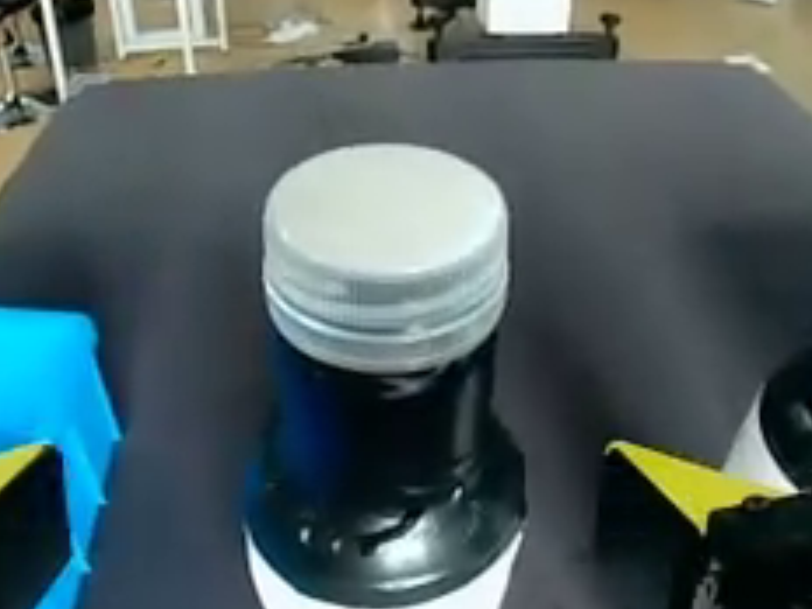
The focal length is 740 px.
In camera coordinates, the ribbed white cap at 386,236 has a depth of 4 inches.
